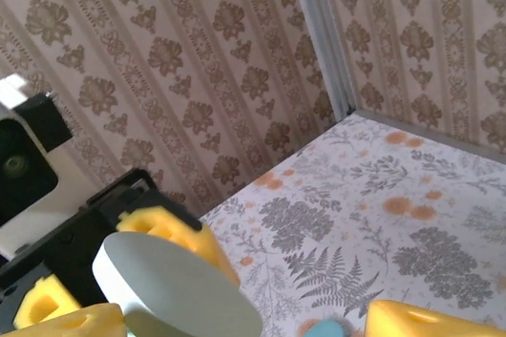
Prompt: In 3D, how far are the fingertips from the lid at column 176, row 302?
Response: approx. 22 mm

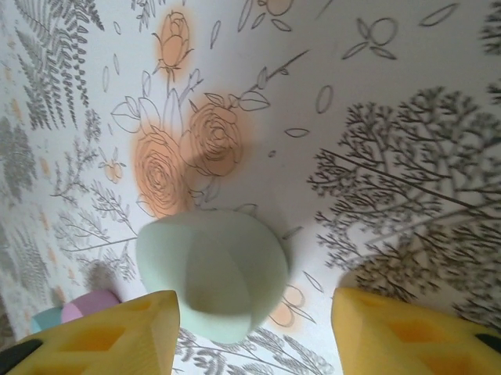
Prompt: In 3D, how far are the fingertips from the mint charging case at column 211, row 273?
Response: approx. 18 mm

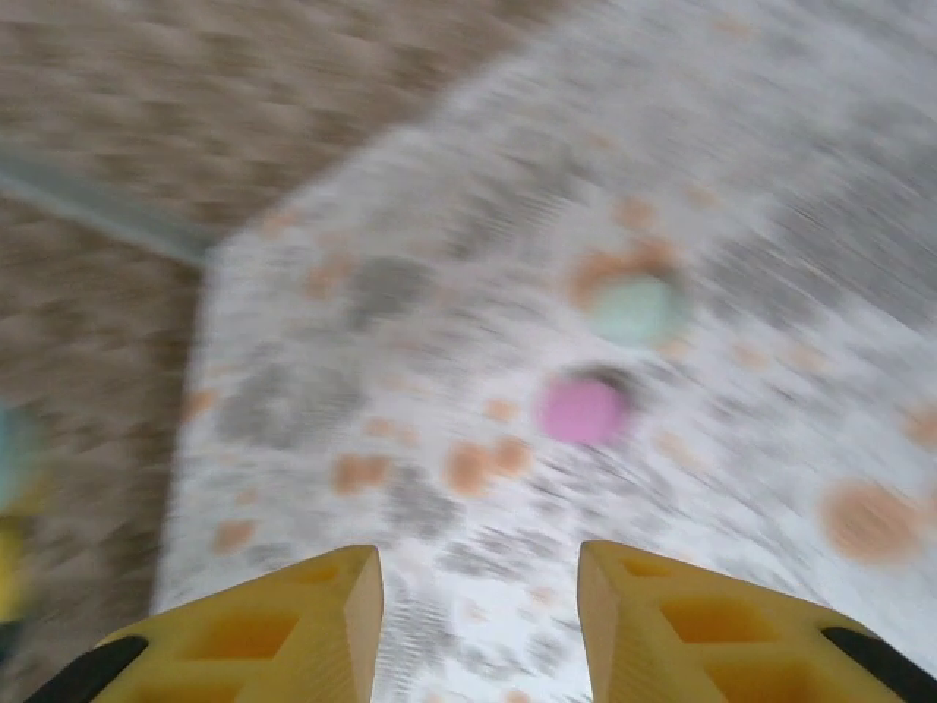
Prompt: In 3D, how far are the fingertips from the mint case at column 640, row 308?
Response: approx. 295 mm

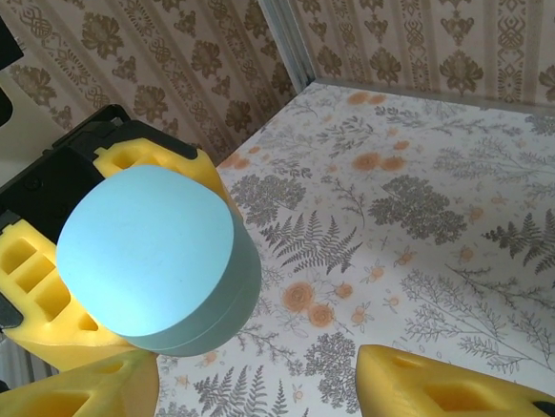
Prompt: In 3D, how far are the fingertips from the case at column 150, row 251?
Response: approx. 39 mm

